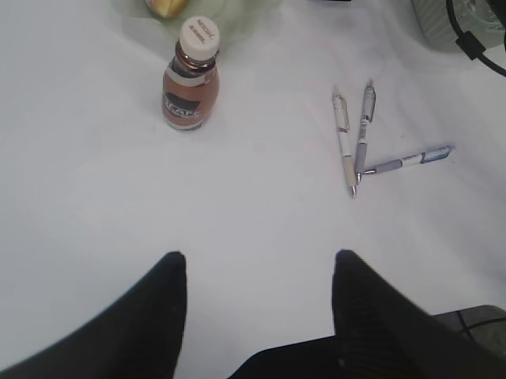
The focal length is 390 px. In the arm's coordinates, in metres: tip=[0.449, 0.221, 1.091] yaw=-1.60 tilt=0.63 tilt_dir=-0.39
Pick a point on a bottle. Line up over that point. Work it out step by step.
Bottle: at (190, 76)
Spot straight below the gripper: (183, 266)
Offset right in the picture: about -0.009 m
Offset up in the picture: about 0.168 m
Picture right, in the arm's axes = (cos(yaw), sin(yaw)) = (cos(-1.60), sin(-1.60)) = (-0.029, -1.000)
Picture up, in the arm's axes = (-sin(yaw), cos(yaw)) = (1.000, -0.029)
Move = offset right * picture right + offset up * picture up = -0.009 * (-0.029, -1.000) + 0.168 * (1.000, -0.029) = (0.168, 0.004) m
New position = tip + move = (0.449, 0.221) + (0.168, 0.004) = (0.617, 0.225) m
Distance to move = sqrt(0.168^2 + 0.004^2) = 0.168 m
Lined up to begin with (within 0.02 m)? 0.168 >= 0.02, so no
